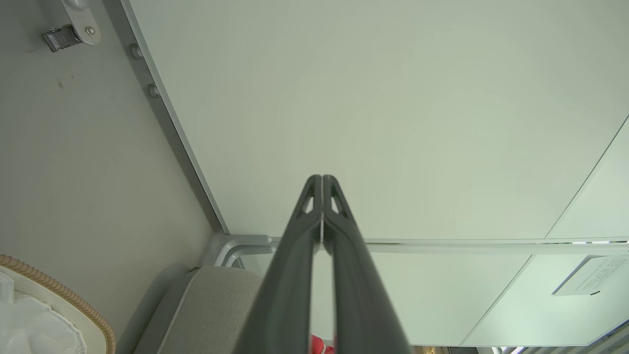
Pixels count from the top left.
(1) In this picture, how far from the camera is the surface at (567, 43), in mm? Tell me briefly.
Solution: In camera coordinates, the surface at (567, 43) has a depth of 440 millimetres.
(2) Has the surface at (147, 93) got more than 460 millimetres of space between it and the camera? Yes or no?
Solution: yes
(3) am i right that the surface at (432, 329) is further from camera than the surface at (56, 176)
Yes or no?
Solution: yes
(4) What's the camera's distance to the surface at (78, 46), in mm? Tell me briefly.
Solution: The estimated depth of the surface at (78, 46) from the camera is 442 millimetres.
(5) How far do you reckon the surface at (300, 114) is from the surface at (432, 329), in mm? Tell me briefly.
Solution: Taking depth into account, the surface at (300, 114) and the surface at (432, 329) are 1367 millimetres apart.
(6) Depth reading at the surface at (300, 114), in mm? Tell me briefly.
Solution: The camera sees the surface at (300, 114) at a depth of 594 millimetres.
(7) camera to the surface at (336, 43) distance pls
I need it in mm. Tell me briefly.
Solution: The range from the camera to the surface at (336, 43) is 493 millimetres.
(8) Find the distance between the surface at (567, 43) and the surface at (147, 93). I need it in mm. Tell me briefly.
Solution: Going straight from the surface at (567, 43) to the surface at (147, 93) covers 969 millimetres.
